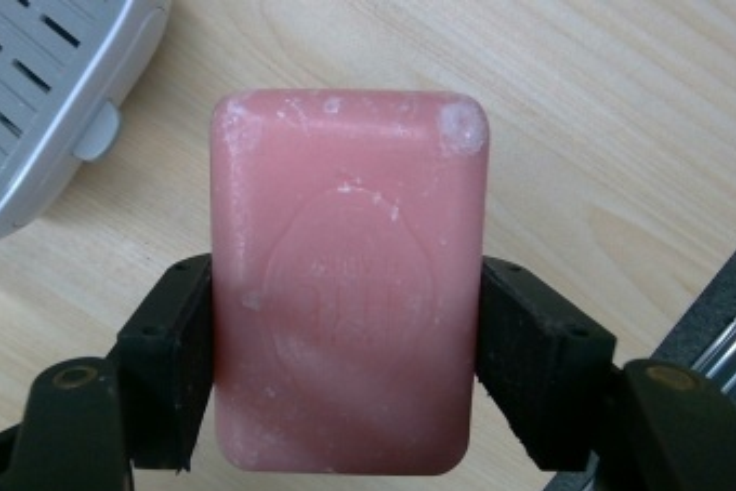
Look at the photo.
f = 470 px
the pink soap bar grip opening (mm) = 49
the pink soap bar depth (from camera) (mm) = 84
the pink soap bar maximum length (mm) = 70
